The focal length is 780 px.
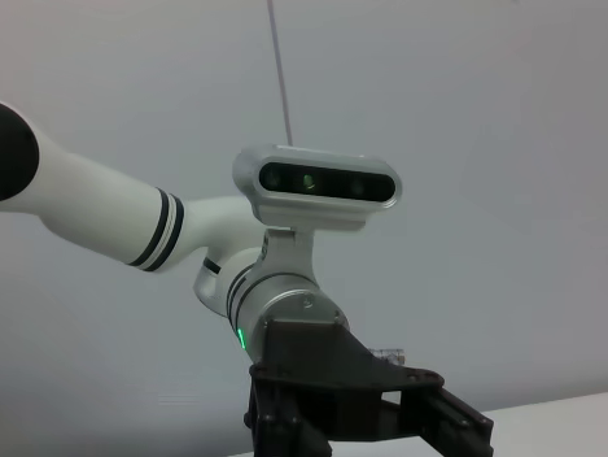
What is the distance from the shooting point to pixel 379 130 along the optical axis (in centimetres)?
85.5

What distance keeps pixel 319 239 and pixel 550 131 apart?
0.907ft

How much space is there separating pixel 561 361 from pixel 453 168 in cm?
25.5

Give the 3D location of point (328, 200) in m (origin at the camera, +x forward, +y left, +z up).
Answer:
(0.440, -0.014, 0.016)

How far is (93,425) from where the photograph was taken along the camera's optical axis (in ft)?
2.788

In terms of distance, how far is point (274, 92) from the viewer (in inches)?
33.18

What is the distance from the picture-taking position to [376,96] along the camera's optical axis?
0.851 meters

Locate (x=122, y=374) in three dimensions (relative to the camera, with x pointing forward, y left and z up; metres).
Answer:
(0.849, 0.198, -0.159)

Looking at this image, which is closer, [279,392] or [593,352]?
[279,392]

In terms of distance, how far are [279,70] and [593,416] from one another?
1.594 ft

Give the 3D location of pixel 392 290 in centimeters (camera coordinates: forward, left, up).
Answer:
(87.5, -9.8, -6.9)

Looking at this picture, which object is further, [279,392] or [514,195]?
[514,195]

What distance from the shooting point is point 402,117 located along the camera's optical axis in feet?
2.806

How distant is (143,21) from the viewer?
2.710ft

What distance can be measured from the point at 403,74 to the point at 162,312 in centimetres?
36.5

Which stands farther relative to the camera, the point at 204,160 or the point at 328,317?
the point at 204,160

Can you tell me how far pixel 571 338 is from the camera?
89.4 centimetres

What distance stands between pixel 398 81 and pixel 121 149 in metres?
0.305

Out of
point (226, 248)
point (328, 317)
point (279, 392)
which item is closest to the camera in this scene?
point (279, 392)

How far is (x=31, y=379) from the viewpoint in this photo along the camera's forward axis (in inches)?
33.06

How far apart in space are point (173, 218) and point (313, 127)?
0.360 metres

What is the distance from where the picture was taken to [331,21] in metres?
0.841

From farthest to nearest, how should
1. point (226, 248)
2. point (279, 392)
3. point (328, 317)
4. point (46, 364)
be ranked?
point (46, 364), point (226, 248), point (328, 317), point (279, 392)
